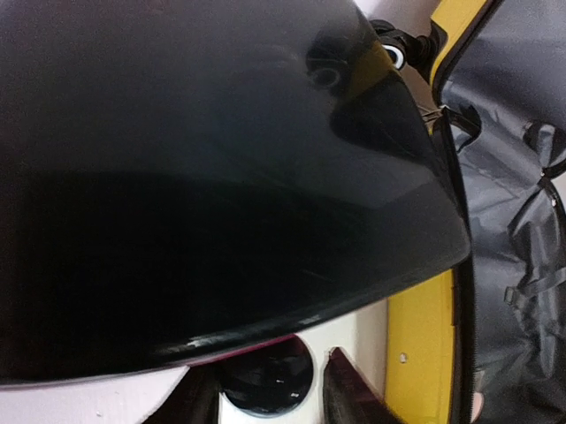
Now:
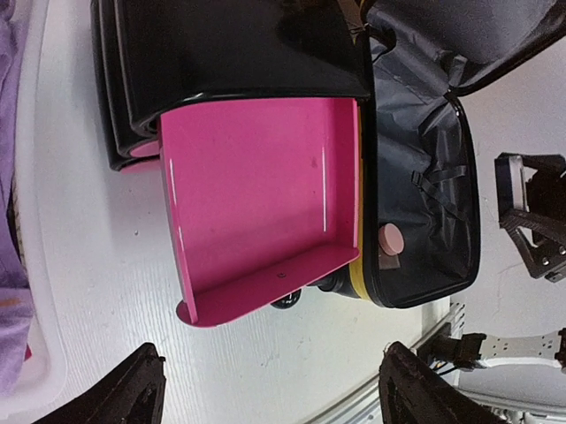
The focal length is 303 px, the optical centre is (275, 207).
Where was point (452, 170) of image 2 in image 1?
[552, 277]
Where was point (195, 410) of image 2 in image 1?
out of view
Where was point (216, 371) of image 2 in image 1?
out of view
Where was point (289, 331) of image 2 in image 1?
out of view
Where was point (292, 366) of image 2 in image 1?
out of view
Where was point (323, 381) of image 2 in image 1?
out of view
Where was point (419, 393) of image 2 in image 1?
on the gripper
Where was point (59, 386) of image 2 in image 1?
out of view
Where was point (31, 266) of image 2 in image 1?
out of view
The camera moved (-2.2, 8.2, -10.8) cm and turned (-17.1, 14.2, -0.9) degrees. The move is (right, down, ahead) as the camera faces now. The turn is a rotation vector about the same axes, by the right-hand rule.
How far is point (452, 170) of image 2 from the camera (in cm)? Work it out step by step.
Match in image 1: (552, 277)
Lens distortion: too large to triangulate
Depth by eye ≈ 59.2 cm
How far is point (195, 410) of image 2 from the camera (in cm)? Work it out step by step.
Match in image 1: out of view, so can't triangulate
Depth by eye ≈ 29.5 cm
